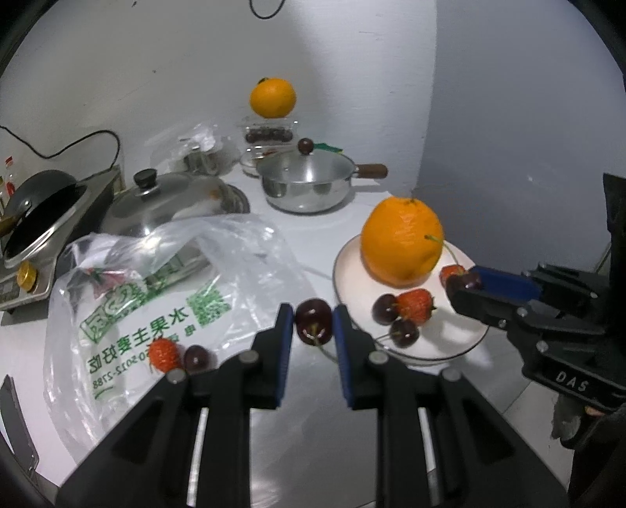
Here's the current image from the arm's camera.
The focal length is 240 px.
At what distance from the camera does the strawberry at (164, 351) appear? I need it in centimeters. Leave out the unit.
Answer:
16.8
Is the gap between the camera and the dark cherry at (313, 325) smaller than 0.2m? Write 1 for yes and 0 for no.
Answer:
1
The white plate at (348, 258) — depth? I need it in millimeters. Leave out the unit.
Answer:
269
